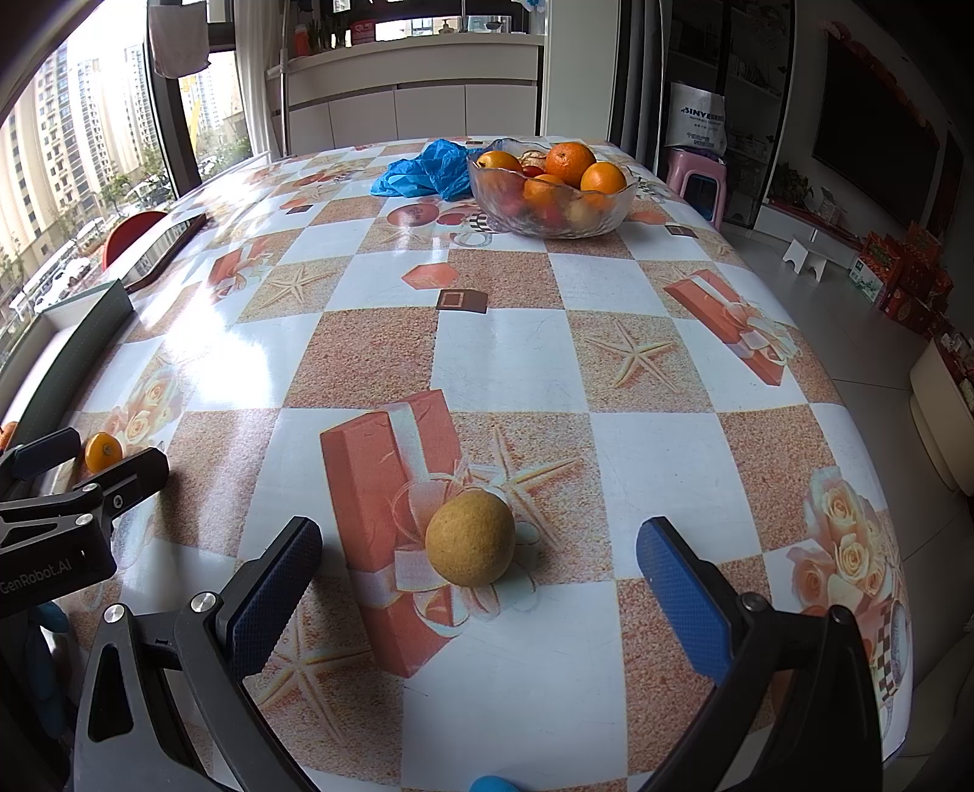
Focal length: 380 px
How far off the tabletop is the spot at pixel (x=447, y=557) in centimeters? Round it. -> Its height is 2 cm.
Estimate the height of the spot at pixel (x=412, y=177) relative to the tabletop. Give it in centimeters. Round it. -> Its height is 2 cm.
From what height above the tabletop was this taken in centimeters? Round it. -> It's 11 cm up.
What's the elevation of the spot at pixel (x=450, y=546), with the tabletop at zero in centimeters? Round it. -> Its height is 2 cm.
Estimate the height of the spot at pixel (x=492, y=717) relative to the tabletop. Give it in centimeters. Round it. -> It's 0 cm up.
